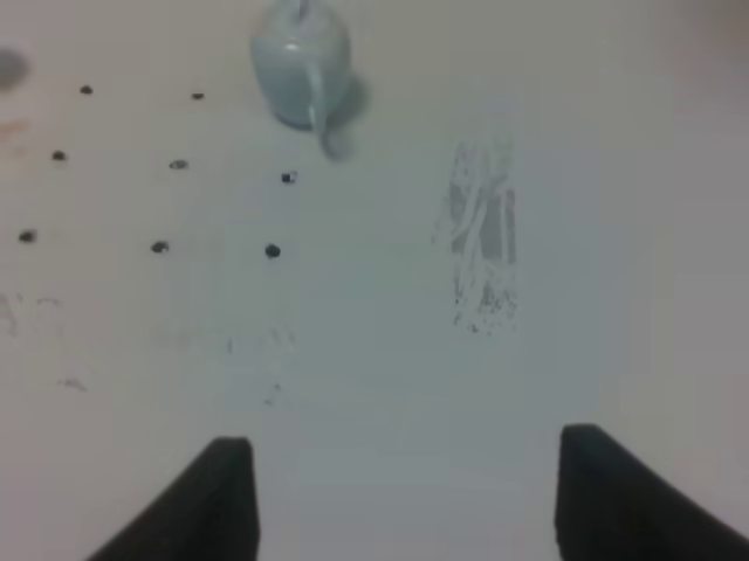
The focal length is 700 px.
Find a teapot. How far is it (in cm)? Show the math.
Position in the image: (299, 66)
Edges: (254, 67), (351, 67)
Size in pixels = 351 − 254 = 97 px
Actual size ≈ 6.8 cm
Distance = focal length × actual size / size in pixels = 700 × 6.8 / 97 = 49.1 cm
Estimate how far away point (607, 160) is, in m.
0.51
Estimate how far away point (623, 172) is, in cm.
50.1
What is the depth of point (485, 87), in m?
0.56
